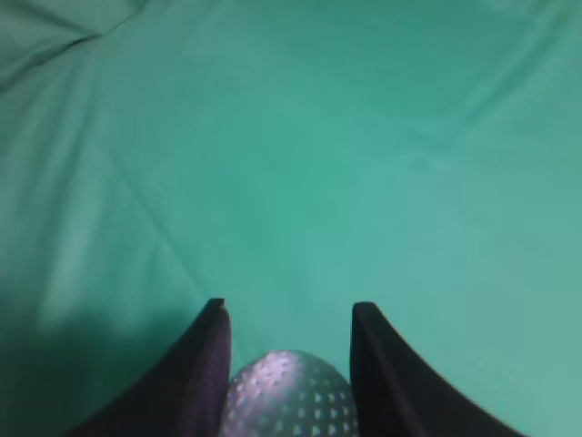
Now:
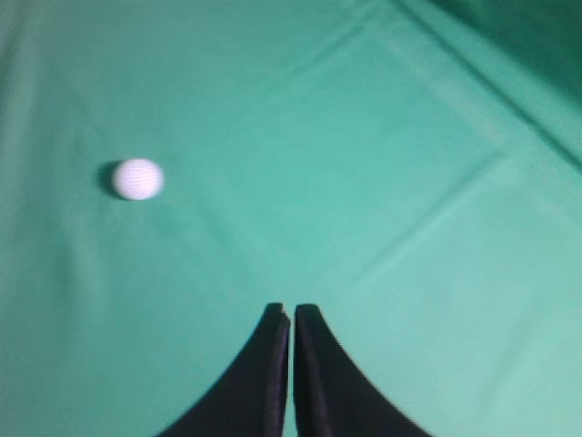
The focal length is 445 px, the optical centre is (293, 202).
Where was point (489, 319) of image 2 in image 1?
out of view
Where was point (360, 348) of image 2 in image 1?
out of view
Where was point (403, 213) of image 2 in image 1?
out of view
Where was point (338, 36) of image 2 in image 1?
[512, 50]
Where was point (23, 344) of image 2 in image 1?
out of view
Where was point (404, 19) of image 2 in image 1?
out of view
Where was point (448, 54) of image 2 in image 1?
out of view
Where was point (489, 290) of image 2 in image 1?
out of view
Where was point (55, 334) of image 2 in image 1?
out of view
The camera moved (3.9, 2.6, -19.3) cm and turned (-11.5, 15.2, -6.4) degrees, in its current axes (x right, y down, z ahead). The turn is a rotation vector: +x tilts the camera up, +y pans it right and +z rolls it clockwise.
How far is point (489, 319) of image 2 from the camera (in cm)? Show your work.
Same point in image 1: out of view, so can't triangulate
Depth ≈ 43.2 cm
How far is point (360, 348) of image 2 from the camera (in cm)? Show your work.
Same point in image 1: out of view, so can't triangulate
Depth ≈ 41.9 cm
